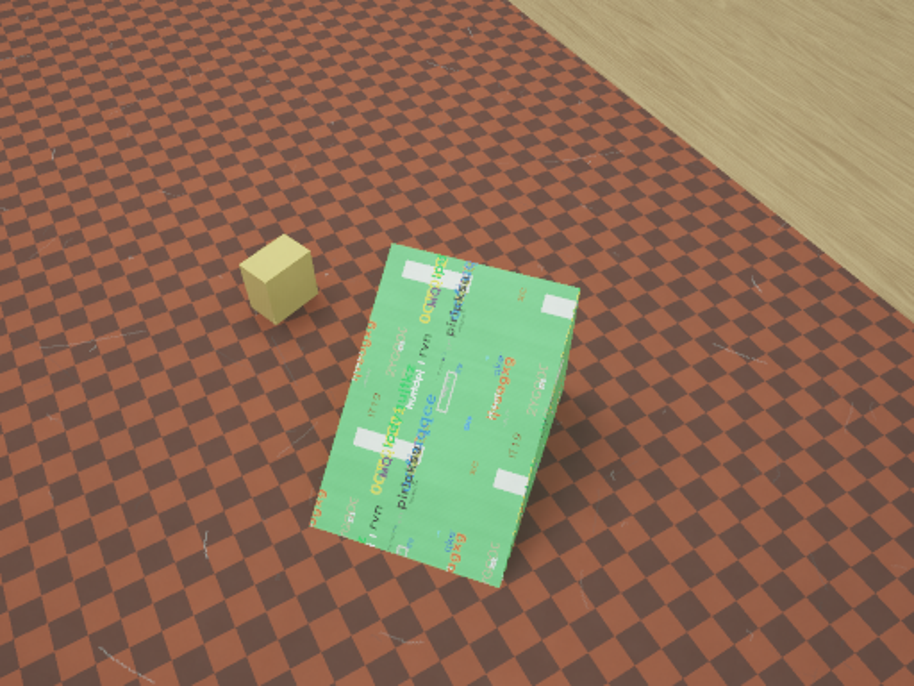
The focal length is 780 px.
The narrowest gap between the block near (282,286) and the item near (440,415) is 5.4 cm.
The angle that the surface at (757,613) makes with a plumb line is 90°.
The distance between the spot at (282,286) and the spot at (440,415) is 10.9 cm.
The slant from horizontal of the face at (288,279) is 89°.
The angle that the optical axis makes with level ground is 50°.
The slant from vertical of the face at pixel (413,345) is 56°.
